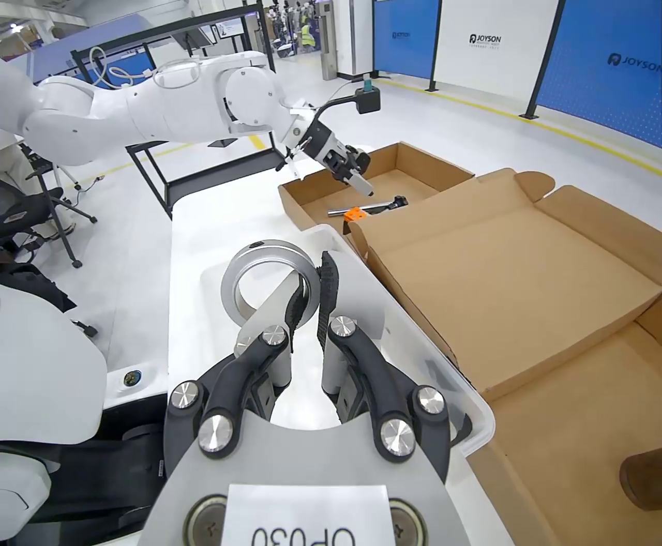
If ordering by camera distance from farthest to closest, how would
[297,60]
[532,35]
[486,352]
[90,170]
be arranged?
1. [297,60]
2. [90,170]
3. [532,35]
4. [486,352]

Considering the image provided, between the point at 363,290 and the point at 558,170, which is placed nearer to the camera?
the point at 363,290

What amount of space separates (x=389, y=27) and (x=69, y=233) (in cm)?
444.4

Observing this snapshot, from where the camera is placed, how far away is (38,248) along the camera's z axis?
6.246 feet

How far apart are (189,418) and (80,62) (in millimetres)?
1771

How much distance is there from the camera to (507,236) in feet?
1.171

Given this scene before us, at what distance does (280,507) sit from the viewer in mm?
48

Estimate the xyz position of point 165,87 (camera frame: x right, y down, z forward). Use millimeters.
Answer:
(-219, -265, 343)

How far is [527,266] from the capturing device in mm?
314

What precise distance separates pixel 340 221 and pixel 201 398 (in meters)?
0.475

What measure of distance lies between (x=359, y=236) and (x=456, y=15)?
11.989 feet

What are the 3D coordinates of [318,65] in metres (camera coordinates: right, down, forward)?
(0.005, -3.658, 4.261)

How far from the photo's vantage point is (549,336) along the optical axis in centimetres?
24.9

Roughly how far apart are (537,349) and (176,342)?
0.470m

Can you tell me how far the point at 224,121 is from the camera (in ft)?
1.256

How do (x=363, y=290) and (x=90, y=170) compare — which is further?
(x=90, y=170)

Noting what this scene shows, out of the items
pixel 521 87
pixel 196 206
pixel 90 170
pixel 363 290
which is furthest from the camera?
pixel 90 170

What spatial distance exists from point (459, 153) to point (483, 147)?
9.02 inches

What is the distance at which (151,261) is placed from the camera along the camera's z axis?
1.548 metres

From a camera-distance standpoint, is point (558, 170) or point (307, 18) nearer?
point (558, 170)

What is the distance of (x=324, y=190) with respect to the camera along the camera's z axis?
1.869 ft

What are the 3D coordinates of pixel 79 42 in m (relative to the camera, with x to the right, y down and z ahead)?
(-3.238, -3.142, 2.974)

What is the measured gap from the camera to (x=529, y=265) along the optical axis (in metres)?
0.315
